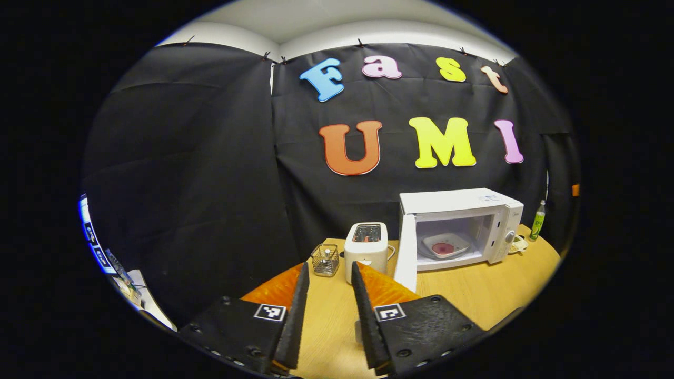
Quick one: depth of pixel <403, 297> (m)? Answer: About 0.080 metres.
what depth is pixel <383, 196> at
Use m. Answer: About 0.767 metres.
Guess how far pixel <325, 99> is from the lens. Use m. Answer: About 0.770 metres.
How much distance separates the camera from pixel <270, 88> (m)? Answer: About 0.766 metres.
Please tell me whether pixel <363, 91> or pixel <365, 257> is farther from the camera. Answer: Pixel <363, 91>.
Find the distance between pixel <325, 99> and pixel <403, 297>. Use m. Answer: About 0.945 metres.
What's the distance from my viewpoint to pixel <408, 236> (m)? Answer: About 0.281 metres.
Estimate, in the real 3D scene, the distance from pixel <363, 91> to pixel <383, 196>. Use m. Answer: About 0.621 metres.
